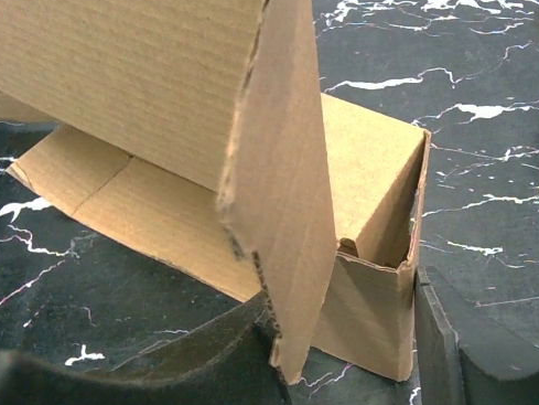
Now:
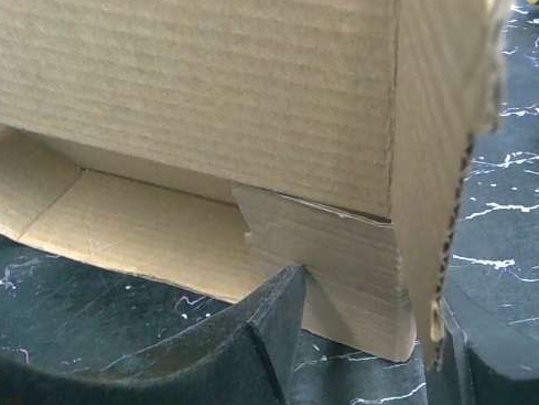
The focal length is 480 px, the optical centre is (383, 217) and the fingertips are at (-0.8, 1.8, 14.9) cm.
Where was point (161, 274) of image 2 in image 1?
[177, 261]
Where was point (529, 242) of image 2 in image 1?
[518, 231]
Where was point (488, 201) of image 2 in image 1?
[485, 192]
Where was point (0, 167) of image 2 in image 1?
[63, 151]
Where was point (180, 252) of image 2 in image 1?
[195, 243]
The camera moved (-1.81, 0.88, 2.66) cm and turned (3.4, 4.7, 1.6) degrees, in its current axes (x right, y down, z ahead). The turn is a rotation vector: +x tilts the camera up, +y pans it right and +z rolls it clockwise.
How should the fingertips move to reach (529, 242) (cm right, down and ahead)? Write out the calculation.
Same point in image 1: (518, 231)
Lens distortion: small
Corrected for the turn = (518, 231) rotated by (-3.4, -4.7, -1.6) degrees = (477, 256)
Disparity in x = 477 - 529 = -52 px
Pixels from centre = 477 - 383 = 94 px
Depth = (focal length × move right - pixels from centre × move ahead) / disparity = (480 × (-1.81) - 94 × 2.66) / (-52) = (-868.8 - 250.04) / (-52) = -1118.84 / (-52) = 21.5 cm
Right of the camera = (x - centre x) × depth / focal length = (529 - 383) × 21.5 / 480 = 6.5 cm
Down from the camera = (y - centre y) × depth / focal length = (242 - 217) × 21.5 / 480 = 1.1 cm
Offset = (right, down, depth) - fingertips = (6.5, 1.1, 21.5) - (-0.8, 1.8, 14.9) = (7.3, -0.7, 6.6) cm
Between the fingers? no
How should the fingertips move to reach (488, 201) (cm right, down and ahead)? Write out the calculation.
Same point in image 1: (485, 192)
Lens distortion: small
Corrected for the turn = (485, 192) rotated by (-3.4, -4.7, -1.6) degrees = (444, 218)
Disparity in x = 444 - 488 = -44 px
Pixels from centre = 444 - 383 = 61 px
Depth = (focal length × move right - pixels from centre × move ahead) / disparity = (480 × (-1.81) - 61 × 2.66) / (-44) = (-868.8 - 162.26) / (-44) = -1031.06 / (-44) = 23.4 cm
Right of the camera = (x - centre x) × depth / focal length = (488 - 383) × 23.4 / 480 = 5.1 cm
Down from the camera = (y - centre y) × depth / focal length = (201 - 217) × 23.4 / 480 = -0.8 cm
Offset = (right, down, depth) - fingertips = (5.1, -0.8, 23.4) - (-0.8, 1.8, 14.9) = (5.9, -2.6, 8.5) cm
Between the fingers? no
